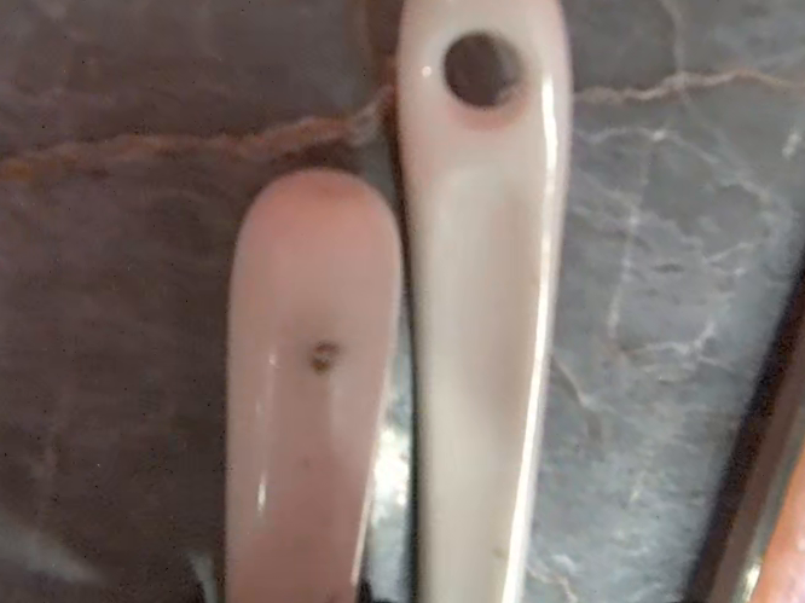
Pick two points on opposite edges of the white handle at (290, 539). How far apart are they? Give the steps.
Actual span ~ 1.3 cm
Endpoints: (226, 534), (361, 545)
Span in the image = sqrt((361 - 226)**2 + (545 - 534)**2) = 135 px
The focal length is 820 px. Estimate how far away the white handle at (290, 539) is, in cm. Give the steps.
Depth = focal length * actual span / span in the image = 820 * 1.3 / 135 = 7.9 cm
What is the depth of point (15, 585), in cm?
8.8
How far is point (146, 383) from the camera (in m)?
0.083
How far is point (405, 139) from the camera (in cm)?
7.7
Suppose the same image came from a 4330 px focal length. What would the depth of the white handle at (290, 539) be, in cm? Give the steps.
Depth = focal length * actual span / span in the image = 4330 * 1.3 / 135 = 41.7 cm
